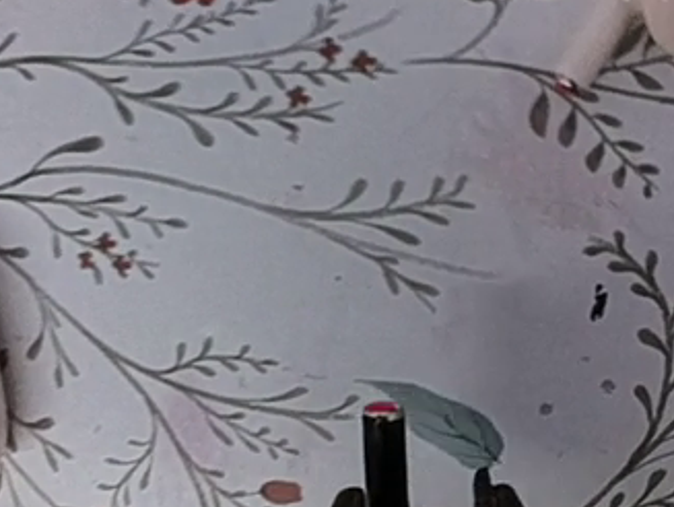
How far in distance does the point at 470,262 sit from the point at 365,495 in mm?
44

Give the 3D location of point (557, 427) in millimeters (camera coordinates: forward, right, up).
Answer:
(117, 38, -31)

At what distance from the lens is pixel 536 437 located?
11.8 cm

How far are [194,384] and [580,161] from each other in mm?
82

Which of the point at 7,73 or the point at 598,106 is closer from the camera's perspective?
the point at 598,106

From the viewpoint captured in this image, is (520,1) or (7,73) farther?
(7,73)

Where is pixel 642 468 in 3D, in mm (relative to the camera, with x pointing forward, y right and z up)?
(114, 53, -40)

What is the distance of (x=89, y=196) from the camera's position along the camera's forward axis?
13.5 centimetres

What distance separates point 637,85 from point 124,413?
116 millimetres

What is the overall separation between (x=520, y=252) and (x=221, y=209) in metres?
0.054

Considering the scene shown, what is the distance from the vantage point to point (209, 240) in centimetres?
12.9

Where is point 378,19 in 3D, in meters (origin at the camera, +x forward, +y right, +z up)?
(0.116, 0.007, 0.040)

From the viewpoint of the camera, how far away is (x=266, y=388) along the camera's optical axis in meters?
0.130

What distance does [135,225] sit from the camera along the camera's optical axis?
133mm

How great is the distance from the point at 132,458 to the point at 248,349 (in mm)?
38

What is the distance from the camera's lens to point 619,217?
0.361ft

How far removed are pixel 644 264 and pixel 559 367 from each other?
23mm

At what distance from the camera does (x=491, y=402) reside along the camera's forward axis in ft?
0.392

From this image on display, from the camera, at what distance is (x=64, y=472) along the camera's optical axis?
0.476ft

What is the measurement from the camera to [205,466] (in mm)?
135

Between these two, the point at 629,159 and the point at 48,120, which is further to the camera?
the point at 48,120
